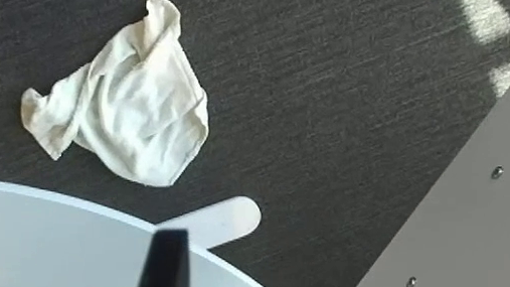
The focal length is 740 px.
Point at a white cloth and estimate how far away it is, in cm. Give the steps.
Location: (142, 103)
Opposite edges: (94, 58), (181, 173)
Span in pixels = sqrt((181 - 94)^2 + (173 - 58)^2) = 144 px
Real span ≈ 26.8 cm
Depth = focal length * real span / span in pixels = 740 * 26.8 / 144 = 137.7 cm
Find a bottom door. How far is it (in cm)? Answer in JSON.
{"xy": [508, 261], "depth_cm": 46.9}
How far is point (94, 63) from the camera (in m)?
1.305
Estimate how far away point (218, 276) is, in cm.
64.1
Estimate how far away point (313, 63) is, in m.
1.394
